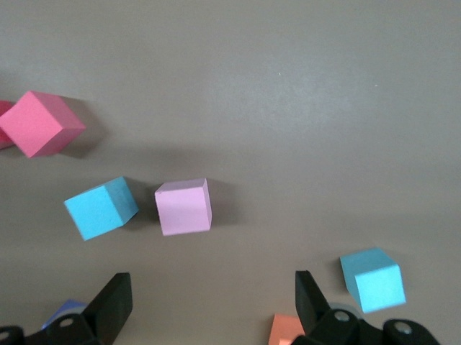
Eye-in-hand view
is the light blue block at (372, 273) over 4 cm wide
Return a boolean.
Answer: true
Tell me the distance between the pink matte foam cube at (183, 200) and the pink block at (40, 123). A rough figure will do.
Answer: 20 cm
